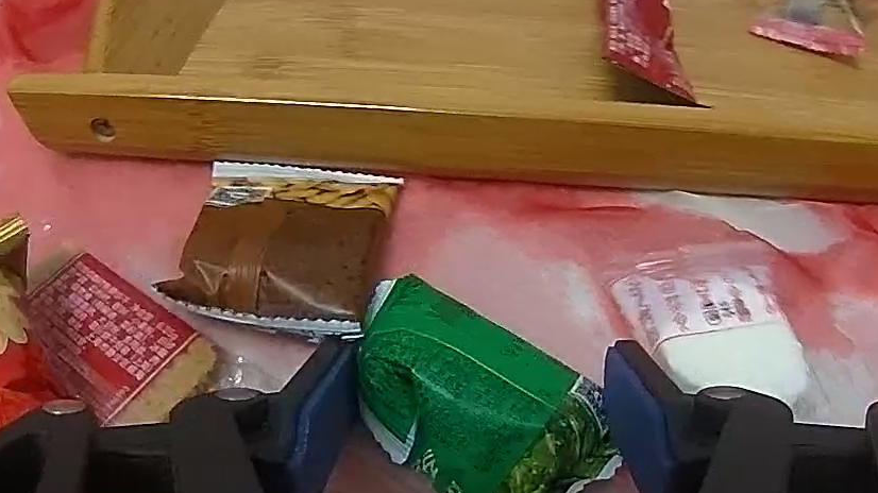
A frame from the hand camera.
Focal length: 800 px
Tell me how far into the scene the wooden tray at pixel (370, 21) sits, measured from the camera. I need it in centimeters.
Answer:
Approximately 28.5 centimeters.
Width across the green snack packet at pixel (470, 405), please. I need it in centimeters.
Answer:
About 3.1 centimeters across.
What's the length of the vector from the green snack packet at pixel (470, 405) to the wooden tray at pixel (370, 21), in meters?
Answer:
Best guess: 0.184 meters.
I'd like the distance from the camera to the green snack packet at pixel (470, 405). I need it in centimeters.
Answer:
It's about 13.1 centimeters away.
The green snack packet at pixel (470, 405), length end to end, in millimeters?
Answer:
Probably 47 millimeters.
